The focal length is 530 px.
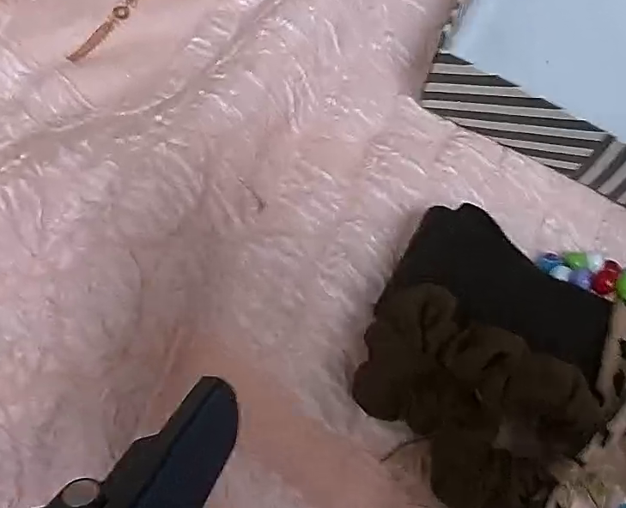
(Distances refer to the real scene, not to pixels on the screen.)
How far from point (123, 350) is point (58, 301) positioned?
29 millimetres

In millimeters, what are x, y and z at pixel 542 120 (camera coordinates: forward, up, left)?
(197, 56, -92)

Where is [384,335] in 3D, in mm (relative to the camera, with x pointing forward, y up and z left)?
(151, -24, -20)

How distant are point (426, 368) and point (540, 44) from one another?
207 millimetres

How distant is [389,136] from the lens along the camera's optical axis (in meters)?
0.22

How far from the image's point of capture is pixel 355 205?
0.20 m

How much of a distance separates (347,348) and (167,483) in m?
0.10

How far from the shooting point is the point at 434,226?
17.4 cm

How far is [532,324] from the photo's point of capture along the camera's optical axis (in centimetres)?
15.7

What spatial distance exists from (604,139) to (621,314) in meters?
0.08

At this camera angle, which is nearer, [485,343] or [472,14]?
[485,343]

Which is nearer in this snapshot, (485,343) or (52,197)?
(485,343)

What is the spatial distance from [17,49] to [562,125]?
266 mm

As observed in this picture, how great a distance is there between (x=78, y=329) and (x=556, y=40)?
27.4 cm

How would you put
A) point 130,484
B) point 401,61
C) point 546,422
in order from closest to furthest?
point 130,484, point 546,422, point 401,61

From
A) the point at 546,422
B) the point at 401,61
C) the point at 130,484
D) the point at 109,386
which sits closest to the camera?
the point at 130,484

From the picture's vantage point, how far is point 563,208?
0.21 meters

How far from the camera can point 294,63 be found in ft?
0.69

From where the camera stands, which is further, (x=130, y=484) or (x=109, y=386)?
(x=109, y=386)

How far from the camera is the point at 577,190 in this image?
0.21 m

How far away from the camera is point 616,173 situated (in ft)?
0.65

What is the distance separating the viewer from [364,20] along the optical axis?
0.24 meters

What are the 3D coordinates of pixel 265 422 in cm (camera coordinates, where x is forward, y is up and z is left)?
(16.1, -5.2, 1.6)
